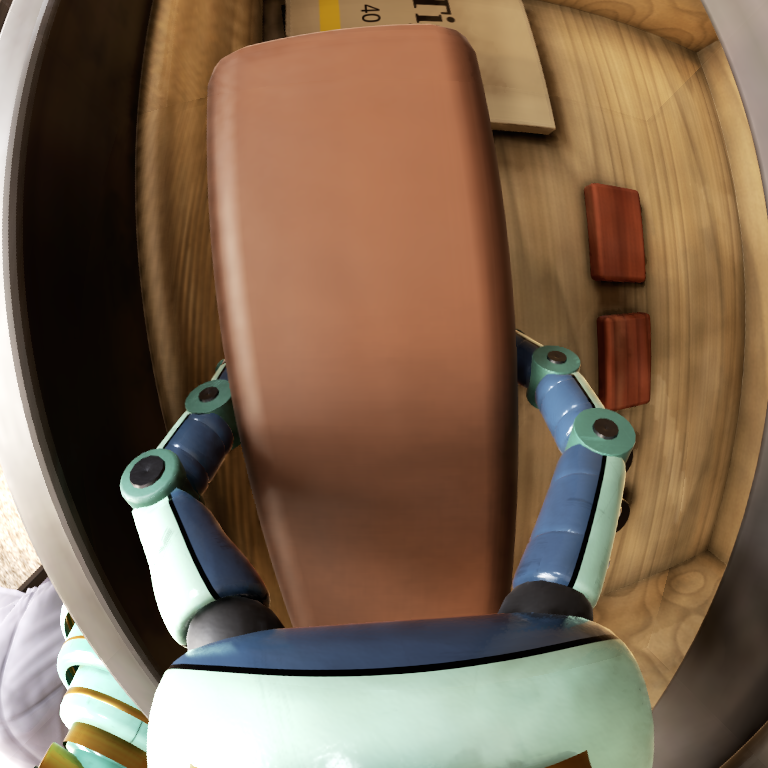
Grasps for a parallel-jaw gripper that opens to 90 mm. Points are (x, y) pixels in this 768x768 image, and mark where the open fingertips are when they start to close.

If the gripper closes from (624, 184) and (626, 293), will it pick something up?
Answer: Yes

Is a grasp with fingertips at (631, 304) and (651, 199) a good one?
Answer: No

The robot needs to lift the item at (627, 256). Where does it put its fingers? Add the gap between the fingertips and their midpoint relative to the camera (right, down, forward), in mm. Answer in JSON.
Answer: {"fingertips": [[582, 179], [633, 290]], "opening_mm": 90, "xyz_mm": [163, -107, 234]}

